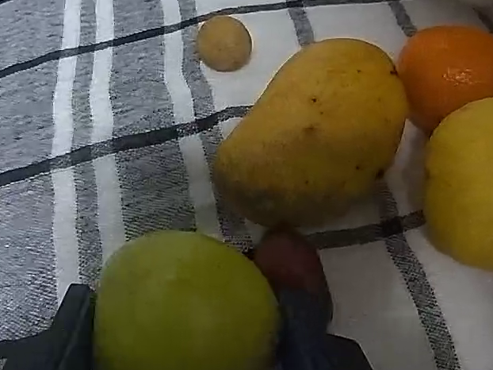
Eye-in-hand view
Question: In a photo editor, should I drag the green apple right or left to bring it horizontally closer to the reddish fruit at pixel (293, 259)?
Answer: right

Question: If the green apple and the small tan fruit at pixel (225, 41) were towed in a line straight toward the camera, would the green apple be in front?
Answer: yes

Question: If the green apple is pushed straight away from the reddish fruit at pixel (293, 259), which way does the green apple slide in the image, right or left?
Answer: left

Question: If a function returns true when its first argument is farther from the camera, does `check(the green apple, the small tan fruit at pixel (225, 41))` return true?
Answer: no

